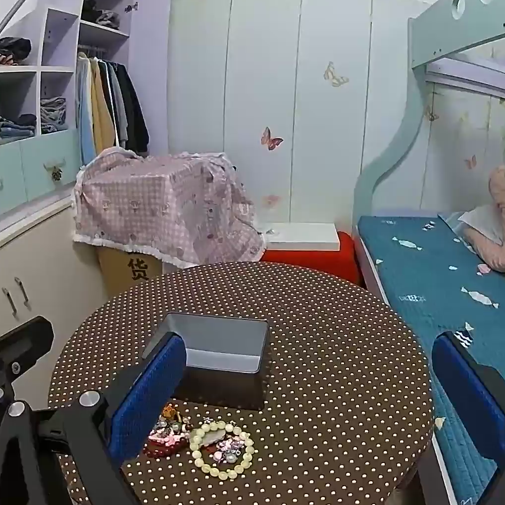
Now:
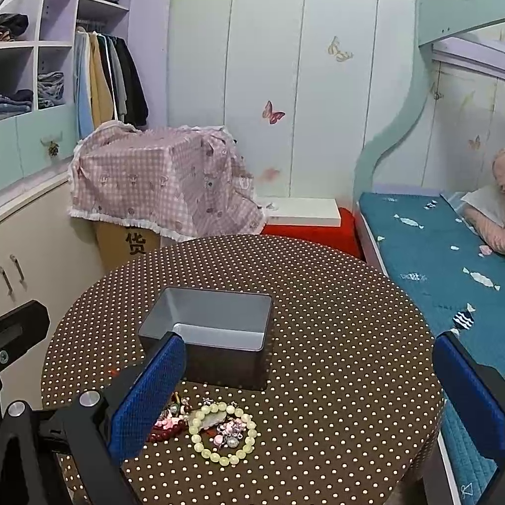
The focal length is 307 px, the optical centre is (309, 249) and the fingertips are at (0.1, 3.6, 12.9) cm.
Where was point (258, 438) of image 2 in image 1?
[255, 455]
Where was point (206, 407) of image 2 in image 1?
[206, 425]
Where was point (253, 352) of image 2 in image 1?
[251, 374]
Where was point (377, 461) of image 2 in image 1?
[369, 474]
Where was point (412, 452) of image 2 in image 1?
[403, 465]
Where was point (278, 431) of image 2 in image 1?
[275, 448]
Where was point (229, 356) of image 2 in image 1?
[228, 378]
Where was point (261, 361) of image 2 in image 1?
[258, 383]
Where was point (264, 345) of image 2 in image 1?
[261, 367]
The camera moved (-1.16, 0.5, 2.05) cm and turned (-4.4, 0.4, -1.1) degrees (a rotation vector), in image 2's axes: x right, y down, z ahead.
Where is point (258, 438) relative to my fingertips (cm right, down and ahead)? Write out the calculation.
Same point in image 1: (255, 455)
Lens distortion: too large to triangulate
Depth by eye ≈ 26.3 cm
Right of the camera ≈ -5.1 cm
Down from the camera ≈ 19.1 cm
Offset = (right, down, depth) − fingertips = (-5.1, 19.1, 26.3) − (0.1, 3.6, 12.9) = (-5.2, 15.5, 13.4) cm
Would closing now pinch that exact spot? no
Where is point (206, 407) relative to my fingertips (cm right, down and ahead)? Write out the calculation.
Same point in image 1: (206, 425)
Lens distortion: too large to triangulate
Depth by eye ≈ 27.0 cm
Right of the camera ≈ -10.5 cm
Down from the camera ≈ 16.1 cm
Offset = (right, down, depth) − fingertips = (-10.5, 16.1, 27.0) − (0.1, 3.6, 12.9) = (-10.6, 12.5, 14.1) cm
Would closing now pinch that exact spot? no
